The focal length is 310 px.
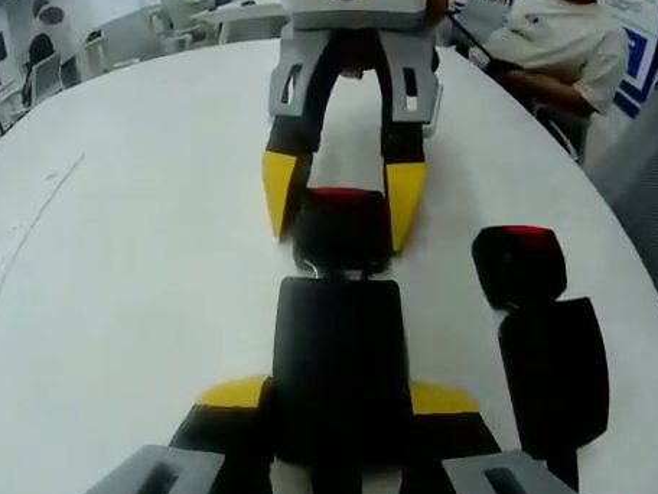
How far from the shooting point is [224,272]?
16.3cm

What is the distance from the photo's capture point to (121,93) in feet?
1.235

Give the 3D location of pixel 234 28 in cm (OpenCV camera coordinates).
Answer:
(-71.3, -162.8, 176.9)

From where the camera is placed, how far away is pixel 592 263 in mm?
168

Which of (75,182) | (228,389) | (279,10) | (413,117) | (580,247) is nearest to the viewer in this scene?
(228,389)

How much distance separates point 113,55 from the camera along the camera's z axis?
2.156m

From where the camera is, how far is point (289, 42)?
15.8 cm

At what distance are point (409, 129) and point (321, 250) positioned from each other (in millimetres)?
80

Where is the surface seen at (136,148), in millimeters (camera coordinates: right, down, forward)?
(-196, -99, 253)

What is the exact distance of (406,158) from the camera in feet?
0.499

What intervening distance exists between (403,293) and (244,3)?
2.250 meters

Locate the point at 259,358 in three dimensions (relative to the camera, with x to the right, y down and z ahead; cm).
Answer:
(-3.3, 5.2, 13.4)

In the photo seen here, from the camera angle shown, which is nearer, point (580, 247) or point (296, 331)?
point (296, 331)

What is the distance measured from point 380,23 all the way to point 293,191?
0.112m

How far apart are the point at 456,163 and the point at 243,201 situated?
0.174 meters

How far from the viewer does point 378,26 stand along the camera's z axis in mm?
140

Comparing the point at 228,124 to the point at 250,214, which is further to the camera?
the point at 228,124

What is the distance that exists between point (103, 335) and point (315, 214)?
14.0 centimetres

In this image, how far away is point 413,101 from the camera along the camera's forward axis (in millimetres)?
151

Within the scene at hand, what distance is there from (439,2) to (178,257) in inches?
8.98

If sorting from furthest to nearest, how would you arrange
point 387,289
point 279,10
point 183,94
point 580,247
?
1. point 279,10
2. point 183,94
3. point 580,247
4. point 387,289

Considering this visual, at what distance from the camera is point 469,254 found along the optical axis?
17.3 centimetres

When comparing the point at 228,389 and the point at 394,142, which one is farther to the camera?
the point at 394,142
